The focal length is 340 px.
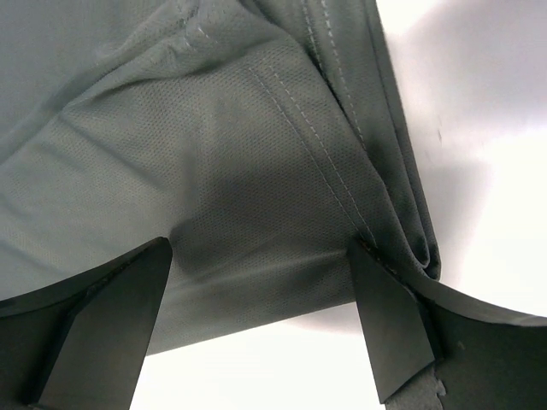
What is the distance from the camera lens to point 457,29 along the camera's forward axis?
108 millimetres

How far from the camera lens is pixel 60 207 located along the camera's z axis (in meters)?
0.160

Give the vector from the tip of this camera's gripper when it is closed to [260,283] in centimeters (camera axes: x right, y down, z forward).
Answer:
(0.0, 1.8, 1.0)

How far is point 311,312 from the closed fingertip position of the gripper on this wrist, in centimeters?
4.4

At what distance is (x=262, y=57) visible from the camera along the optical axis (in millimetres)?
116

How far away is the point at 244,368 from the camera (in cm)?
19.4

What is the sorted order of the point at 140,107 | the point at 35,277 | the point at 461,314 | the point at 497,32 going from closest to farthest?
the point at 461,314
the point at 497,32
the point at 140,107
the point at 35,277

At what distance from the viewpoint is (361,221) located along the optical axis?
13.7 centimetres

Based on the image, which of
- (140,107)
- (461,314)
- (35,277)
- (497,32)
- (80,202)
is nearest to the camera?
(461,314)

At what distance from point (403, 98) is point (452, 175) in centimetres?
3.6

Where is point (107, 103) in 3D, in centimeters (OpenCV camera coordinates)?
(-6.6, -4.2, 13.2)

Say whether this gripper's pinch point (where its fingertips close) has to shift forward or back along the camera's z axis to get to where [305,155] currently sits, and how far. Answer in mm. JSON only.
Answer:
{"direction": "back", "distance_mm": 21}

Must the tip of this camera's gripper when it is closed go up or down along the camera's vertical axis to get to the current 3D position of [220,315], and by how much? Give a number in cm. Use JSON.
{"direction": "down", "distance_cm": 3.8}

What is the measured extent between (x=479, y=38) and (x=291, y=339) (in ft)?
0.507

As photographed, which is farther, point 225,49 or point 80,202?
point 80,202

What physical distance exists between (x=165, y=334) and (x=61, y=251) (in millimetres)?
70

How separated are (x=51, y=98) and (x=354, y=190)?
0.130m

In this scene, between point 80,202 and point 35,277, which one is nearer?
point 80,202

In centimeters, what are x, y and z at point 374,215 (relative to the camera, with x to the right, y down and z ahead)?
(4.0, 0.2, 13.4)

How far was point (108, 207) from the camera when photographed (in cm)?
15.6

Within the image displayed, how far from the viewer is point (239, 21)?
0.110 metres

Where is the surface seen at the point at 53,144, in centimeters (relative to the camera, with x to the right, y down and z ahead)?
(-9.6, -2.8, 14.4)

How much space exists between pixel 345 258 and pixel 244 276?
48 mm

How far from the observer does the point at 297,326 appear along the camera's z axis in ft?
0.569

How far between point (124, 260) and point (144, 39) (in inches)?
3.12

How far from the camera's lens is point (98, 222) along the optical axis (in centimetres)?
16.1

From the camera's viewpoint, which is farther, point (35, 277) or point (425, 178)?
point (35, 277)
